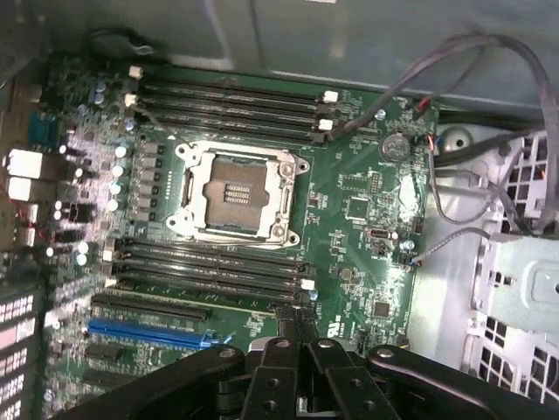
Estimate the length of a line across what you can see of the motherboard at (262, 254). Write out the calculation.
True span ~ 29.9 cm
Opposite edges: (22, 233), (413, 268)
Span in the image = sqrt((413 - 22)**2 + (268 - 233)**2) = 393 px
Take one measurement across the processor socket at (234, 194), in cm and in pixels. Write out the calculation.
True span ~ 8.4 cm
Opposite edges: (183, 188), (291, 201)
Span in the image = sqrt((291 - 183)**2 + (201 - 188)**2) = 109 px
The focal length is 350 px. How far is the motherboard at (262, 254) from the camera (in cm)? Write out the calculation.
Depth = focal length * true span / span in the image = 350 * 29.9 / 393 = 26.6 cm
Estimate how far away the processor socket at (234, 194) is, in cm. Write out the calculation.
Depth = focal length * true span / span in the image = 350 * 8.4 / 109 = 27.0 cm
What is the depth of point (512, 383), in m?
0.229
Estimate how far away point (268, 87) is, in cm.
26.3
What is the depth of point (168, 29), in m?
0.220
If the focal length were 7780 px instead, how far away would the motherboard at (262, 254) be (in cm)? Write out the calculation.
Depth = focal length * true span / span in the image = 7780 * 29.9 / 393 = 591.9 cm
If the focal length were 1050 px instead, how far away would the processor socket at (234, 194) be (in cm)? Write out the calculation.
Depth = focal length * true span / span in the image = 1050 * 8.4 / 109 = 80.9 cm
